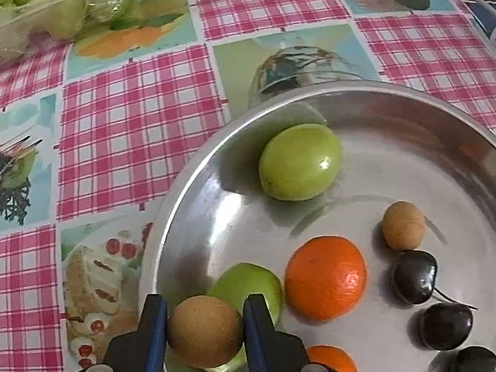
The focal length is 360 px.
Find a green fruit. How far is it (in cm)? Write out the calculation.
Pixel: (299, 164)
Endpoints: (300, 124), (300, 200)
Span in pixels = 200 − 124 = 76 px
Physical span ≈ 4.1 cm
Depth = focal length × physical span ÷ span in pixels = 360 × 4.1 ÷ 76 = 19.4 cm
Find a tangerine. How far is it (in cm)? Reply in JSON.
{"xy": [326, 276], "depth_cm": 15.6}
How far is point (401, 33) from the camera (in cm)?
24.1
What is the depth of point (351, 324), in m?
0.176
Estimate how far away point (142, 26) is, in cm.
29.1
